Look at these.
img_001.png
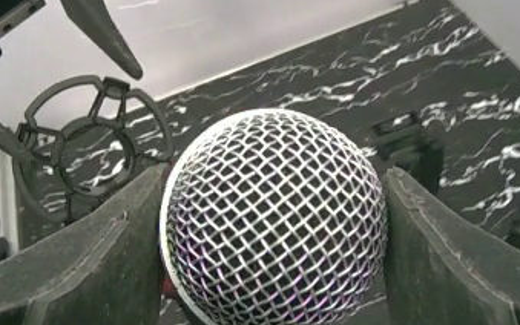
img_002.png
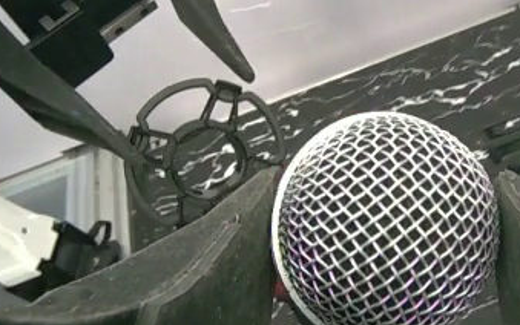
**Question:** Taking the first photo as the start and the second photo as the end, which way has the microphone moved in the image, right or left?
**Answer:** Right.

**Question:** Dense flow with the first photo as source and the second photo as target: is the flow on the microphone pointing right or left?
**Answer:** Right.

